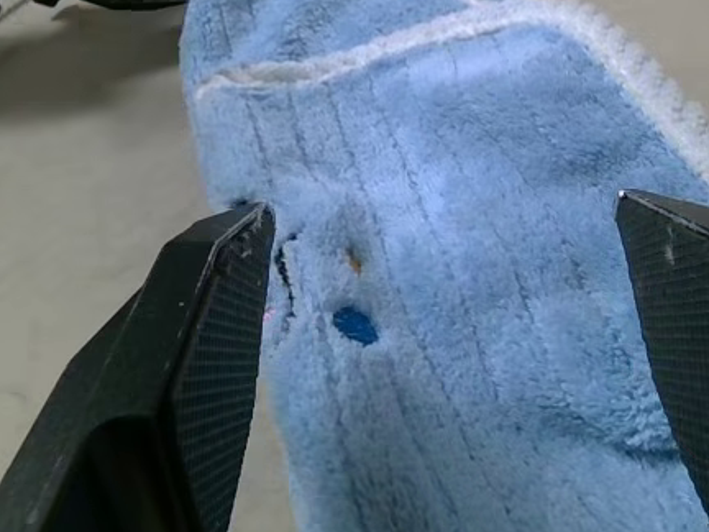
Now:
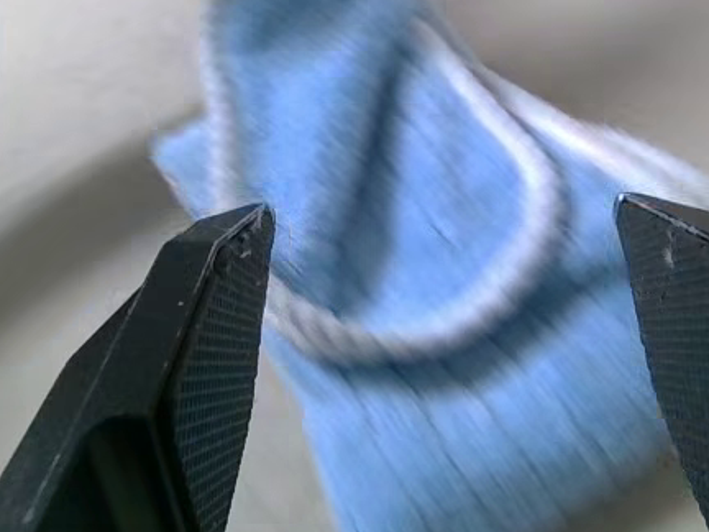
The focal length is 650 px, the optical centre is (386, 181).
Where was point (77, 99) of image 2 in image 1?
out of view
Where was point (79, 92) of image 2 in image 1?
out of view
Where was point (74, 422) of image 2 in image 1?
on the gripper
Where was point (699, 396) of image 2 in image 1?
on the gripper
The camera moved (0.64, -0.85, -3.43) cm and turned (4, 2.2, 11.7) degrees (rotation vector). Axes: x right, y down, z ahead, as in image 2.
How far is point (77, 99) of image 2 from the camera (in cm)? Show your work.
Match in image 1: out of view, so can't triangulate
Estimated depth ≈ 37.1 cm
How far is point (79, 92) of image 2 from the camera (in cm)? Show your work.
Match in image 1: out of view, so can't triangulate
Estimated depth ≈ 37.6 cm
